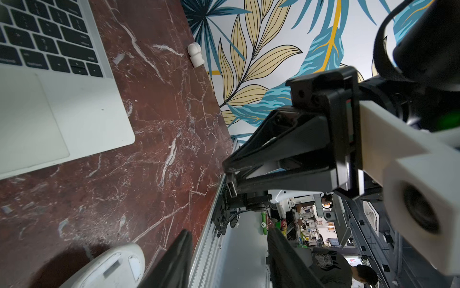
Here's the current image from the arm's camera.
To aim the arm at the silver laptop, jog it 18 cm to the left and 3 cm up.
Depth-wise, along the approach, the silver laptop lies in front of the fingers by 11 cm.
